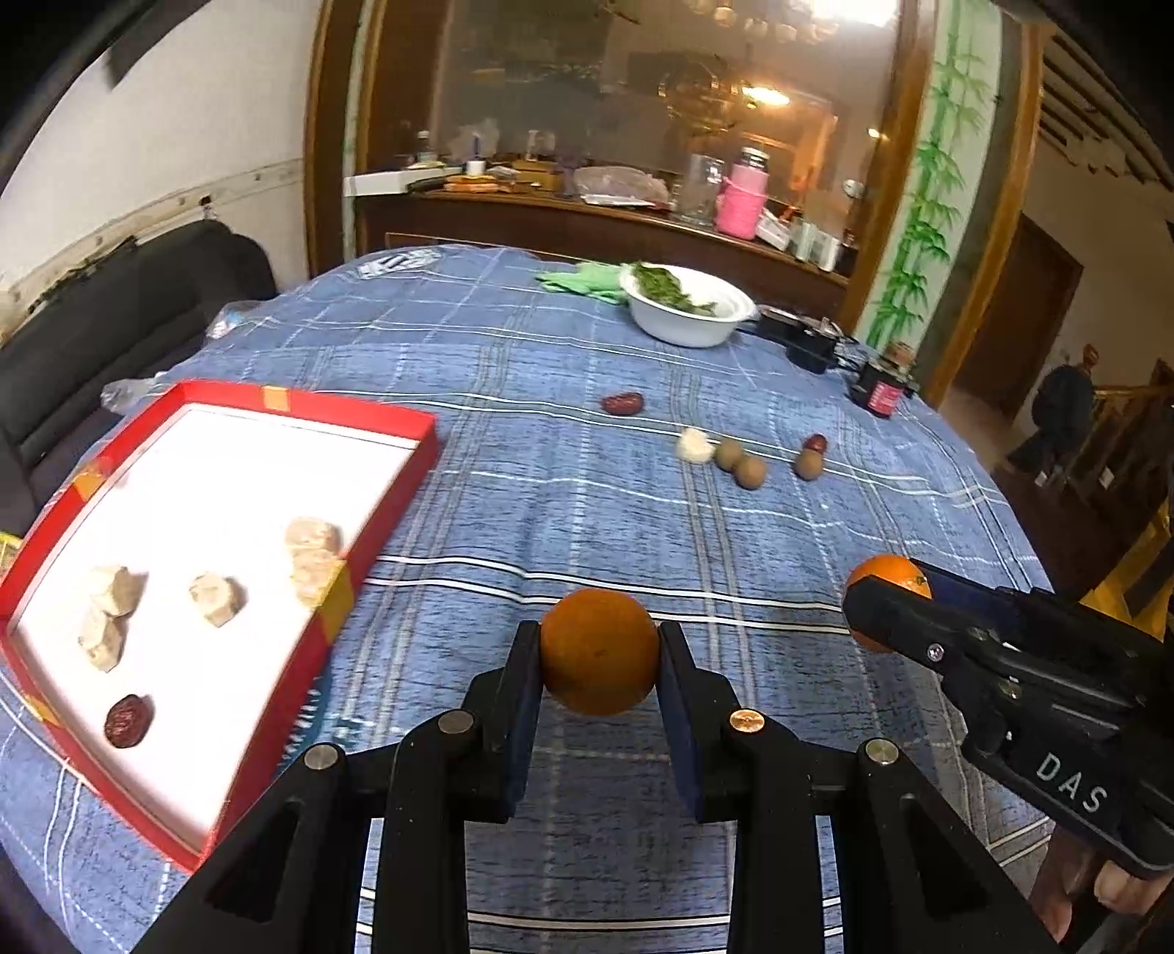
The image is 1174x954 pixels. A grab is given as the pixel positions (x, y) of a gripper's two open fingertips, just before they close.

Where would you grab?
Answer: [[608, 393], [644, 423]]

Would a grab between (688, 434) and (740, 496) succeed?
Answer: Yes

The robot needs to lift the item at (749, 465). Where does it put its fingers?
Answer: [[668, 434], [775, 492]]

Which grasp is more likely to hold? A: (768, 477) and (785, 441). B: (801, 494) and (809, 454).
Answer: B

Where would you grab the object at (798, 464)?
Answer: [[780, 456], [831, 487]]

